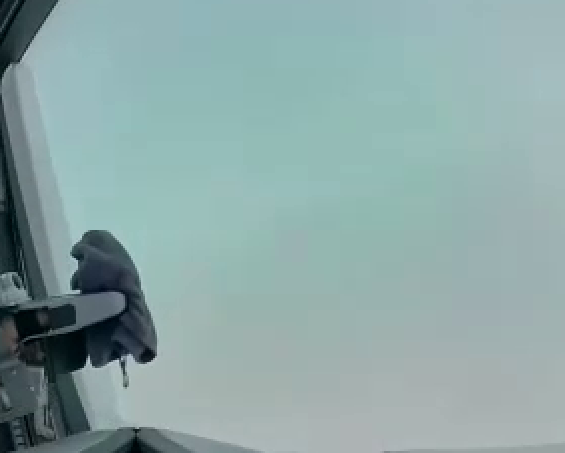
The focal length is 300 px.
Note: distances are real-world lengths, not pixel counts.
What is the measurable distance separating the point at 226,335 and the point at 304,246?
121 millimetres

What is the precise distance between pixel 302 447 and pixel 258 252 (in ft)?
0.649

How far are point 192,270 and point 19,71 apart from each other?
519 mm

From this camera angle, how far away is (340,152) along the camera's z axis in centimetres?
26.9

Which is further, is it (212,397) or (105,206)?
(105,206)

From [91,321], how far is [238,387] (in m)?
0.170

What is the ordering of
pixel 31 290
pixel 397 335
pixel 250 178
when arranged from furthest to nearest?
pixel 31 290 > pixel 250 178 > pixel 397 335

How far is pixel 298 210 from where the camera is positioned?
280mm

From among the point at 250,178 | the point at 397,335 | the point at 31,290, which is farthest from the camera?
the point at 31,290

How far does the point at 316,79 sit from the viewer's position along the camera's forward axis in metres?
0.274

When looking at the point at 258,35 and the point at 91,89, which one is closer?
the point at 258,35

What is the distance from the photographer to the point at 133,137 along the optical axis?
34.6cm

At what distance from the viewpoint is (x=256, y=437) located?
28.3 centimetres

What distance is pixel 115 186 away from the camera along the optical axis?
35.8 centimetres

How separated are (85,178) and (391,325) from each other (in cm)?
41.5

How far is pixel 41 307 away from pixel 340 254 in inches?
10.26

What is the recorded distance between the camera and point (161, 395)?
331 millimetres

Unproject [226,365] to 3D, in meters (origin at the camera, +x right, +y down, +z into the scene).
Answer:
(-0.052, 0.146, 0.301)

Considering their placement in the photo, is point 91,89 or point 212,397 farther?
point 91,89

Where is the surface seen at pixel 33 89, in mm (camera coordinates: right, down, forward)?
(-415, -280, 418)

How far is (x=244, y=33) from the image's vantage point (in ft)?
0.965

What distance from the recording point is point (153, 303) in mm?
336

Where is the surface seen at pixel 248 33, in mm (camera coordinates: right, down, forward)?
(-20, -190, 292)
